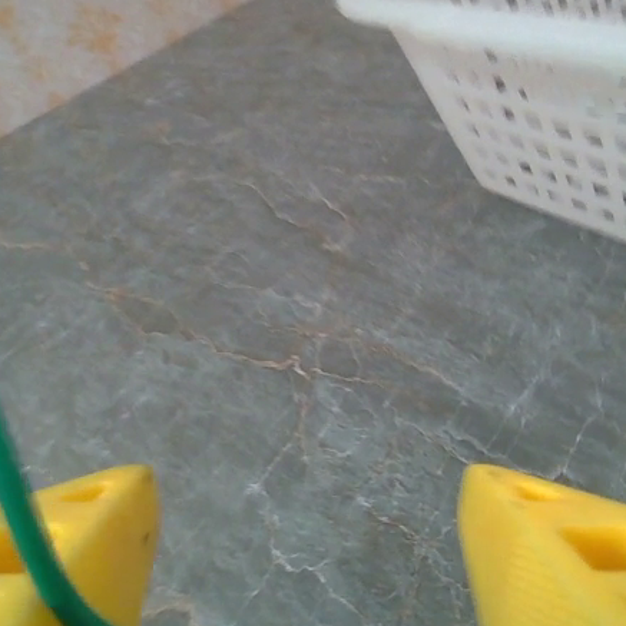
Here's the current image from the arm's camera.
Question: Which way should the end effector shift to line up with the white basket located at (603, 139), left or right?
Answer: right

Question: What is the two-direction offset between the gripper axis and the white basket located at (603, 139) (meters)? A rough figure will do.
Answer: right: 0.09 m, then up: 0.04 m

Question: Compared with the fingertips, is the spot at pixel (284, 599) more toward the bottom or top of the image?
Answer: bottom

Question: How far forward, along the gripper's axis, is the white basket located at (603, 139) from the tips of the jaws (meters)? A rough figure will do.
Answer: 0.10 m

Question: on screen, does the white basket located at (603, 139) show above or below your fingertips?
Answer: above

